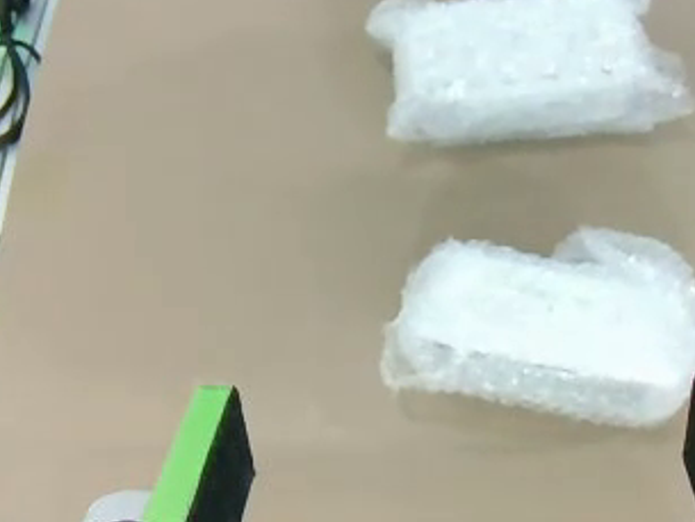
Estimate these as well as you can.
Guess how far pixel (x=582, y=498) is from the lens. Use cm. Leave out the unit.

41.9

Tell me the distance between the camera and pixel (x=550, y=60). Use cm. Leave out the unit.

45.8

Work out how far pixel (x=279, y=226) is from the camera's viewpoint. Use cm. Leave out the unit.

50.8

depth of pixel (x=192, y=121)
Use cm. Leave out the unit.

54.7

How far does pixel (x=395, y=361) lie from the point of view of this shot? Use cm. Leave out the unit.

40.8

Compute the depth of pixel (x=406, y=53) in camera coordinates. Use cm. Leave out the unit.

47.7

